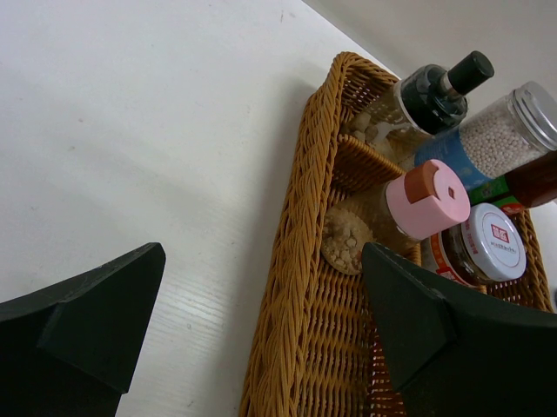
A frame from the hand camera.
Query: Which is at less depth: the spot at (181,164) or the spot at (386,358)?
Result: The spot at (386,358).
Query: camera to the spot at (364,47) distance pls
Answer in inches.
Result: 20.0 inches.
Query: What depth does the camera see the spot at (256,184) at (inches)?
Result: 11.6 inches.
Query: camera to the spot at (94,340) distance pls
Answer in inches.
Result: 3.7 inches.
